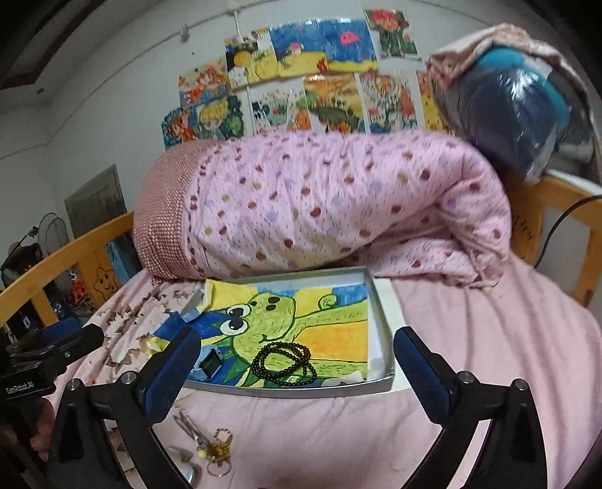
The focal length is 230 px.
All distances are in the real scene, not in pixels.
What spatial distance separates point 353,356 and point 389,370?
0.06 m

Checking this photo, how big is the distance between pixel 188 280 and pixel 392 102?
1152 millimetres

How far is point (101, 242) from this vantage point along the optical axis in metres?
0.50

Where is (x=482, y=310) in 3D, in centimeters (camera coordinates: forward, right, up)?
(27.4, 29.3, -7.6)

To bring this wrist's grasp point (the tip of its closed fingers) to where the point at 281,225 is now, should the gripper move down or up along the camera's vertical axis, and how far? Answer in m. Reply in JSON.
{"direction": "up", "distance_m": 0.101}

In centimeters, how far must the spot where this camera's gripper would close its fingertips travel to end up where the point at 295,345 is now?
21.5

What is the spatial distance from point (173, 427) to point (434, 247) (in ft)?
1.69

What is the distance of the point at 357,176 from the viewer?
356 millimetres

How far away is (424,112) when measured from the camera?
0.85 meters

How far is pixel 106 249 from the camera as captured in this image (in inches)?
20.31

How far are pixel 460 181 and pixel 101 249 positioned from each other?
0.87 meters

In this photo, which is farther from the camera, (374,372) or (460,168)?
(460,168)

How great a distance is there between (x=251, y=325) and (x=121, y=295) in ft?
1.32

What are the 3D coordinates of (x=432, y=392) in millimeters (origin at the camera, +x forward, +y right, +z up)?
(65, 50, -49)

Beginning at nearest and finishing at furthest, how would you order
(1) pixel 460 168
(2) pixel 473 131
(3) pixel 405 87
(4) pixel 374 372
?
1. (4) pixel 374 372
2. (1) pixel 460 168
3. (2) pixel 473 131
4. (3) pixel 405 87

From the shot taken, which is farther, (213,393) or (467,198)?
(467,198)

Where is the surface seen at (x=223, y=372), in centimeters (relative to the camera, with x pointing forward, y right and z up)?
(29.9, -10.7, -16.1)

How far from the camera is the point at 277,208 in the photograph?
0.41 meters

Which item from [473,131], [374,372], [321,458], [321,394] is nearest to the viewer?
[321,458]

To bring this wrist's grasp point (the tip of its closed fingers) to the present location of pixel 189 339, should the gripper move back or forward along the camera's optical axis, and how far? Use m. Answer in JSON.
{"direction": "back", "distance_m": 0.036}

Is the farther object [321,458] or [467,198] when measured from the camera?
[467,198]

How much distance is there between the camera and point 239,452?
18.5cm

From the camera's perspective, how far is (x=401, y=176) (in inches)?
12.67

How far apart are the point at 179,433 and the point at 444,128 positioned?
1449 mm

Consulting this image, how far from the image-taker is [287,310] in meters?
0.41

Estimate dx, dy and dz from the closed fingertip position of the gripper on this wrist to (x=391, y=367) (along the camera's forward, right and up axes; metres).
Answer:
(0.103, 0.108, -0.085)

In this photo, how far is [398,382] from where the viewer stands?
23.6 centimetres
